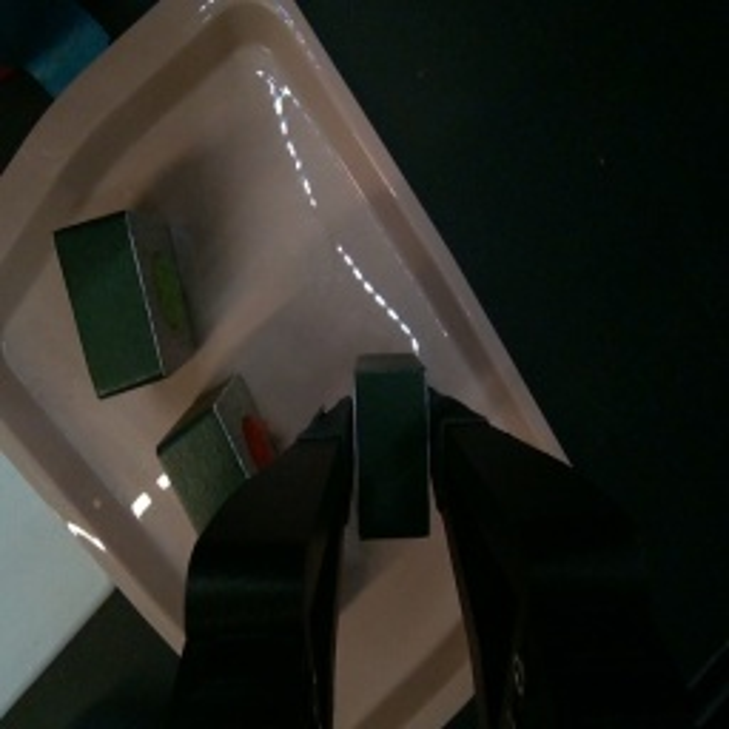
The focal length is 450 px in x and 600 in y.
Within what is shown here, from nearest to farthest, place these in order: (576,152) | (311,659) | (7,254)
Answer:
(311,659), (7,254), (576,152)

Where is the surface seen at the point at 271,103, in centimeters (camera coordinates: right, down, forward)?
(-3.6, -7.4, 16.9)

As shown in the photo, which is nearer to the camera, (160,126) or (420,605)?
(160,126)

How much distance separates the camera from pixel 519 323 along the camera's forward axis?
19.1cm

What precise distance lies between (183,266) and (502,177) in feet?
0.429

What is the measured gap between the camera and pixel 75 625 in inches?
7.42

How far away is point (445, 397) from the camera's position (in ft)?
0.436

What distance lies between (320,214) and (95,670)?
177 mm

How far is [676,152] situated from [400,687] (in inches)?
8.58

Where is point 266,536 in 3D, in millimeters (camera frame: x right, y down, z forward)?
(-17, 22, 75)

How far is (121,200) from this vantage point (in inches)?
6.50

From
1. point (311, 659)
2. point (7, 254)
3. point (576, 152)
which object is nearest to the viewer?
point (311, 659)

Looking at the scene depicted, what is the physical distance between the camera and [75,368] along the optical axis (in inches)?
6.74

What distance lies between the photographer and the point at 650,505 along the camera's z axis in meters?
0.211

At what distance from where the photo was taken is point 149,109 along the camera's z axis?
158mm

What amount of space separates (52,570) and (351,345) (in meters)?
0.143

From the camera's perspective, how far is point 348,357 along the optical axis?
183 millimetres

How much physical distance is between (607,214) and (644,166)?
0.075 ft

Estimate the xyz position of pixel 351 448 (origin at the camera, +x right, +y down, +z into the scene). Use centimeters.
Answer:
(-0.5, 1.8, 13.1)

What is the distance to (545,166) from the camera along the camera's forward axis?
0.185 m

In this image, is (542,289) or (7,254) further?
(542,289)

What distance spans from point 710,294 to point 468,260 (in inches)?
4.63

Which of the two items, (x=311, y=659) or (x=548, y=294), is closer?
(x=311, y=659)
